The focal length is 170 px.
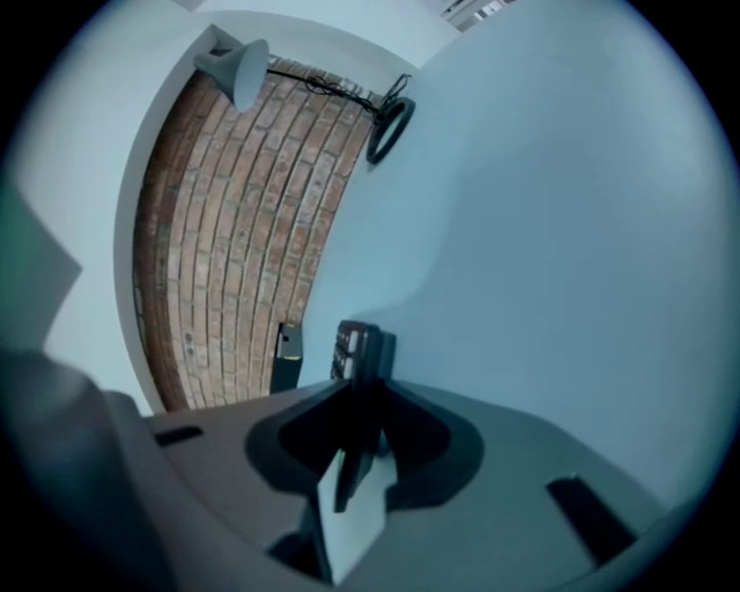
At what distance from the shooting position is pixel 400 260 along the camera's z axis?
144mm

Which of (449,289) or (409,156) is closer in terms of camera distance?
(449,289)

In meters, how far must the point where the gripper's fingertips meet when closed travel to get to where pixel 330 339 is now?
0.17

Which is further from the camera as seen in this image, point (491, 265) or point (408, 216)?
point (408, 216)

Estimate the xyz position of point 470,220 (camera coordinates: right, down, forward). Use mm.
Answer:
(57, -44, 89)

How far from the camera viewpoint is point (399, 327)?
0.13 meters

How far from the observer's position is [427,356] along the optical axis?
0.10 m

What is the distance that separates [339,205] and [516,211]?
523 millimetres

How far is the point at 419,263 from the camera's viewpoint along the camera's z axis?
0.12 metres

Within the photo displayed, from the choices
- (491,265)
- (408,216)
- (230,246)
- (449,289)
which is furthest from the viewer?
(230,246)

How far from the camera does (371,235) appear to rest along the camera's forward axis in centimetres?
21.3

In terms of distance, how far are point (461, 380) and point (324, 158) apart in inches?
24.22

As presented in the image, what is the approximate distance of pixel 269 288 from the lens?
1.731 ft

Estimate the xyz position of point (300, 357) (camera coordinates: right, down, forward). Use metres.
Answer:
(-0.199, 0.172, 0.443)

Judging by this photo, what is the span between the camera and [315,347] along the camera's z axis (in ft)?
1.14

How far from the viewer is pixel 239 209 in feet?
1.35

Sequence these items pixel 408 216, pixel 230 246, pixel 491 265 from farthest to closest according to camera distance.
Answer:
1. pixel 230 246
2. pixel 408 216
3. pixel 491 265

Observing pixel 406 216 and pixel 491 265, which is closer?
pixel 491 265

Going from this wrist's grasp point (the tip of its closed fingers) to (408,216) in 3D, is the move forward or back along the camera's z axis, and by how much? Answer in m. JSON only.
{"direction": "forward", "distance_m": 0.042}

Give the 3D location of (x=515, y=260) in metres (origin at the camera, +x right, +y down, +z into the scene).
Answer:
(0.063, -0.015, 0.063)

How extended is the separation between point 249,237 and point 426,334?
573 millimetres

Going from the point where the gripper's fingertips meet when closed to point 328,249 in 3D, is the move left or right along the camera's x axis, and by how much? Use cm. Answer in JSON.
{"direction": "left", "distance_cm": 11.2}

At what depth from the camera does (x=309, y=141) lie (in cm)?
40.2

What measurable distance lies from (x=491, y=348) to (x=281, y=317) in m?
0.64

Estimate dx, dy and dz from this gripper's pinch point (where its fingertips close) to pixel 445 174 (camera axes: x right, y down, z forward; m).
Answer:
(0.065, -0.149, 0.007)

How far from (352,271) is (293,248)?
362mm

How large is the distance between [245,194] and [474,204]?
23.11 inches
